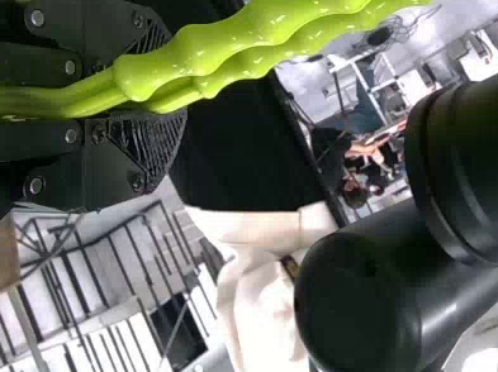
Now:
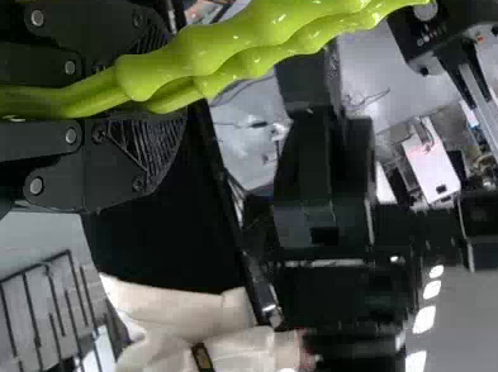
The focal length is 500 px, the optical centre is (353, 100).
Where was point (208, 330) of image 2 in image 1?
[293, 244]
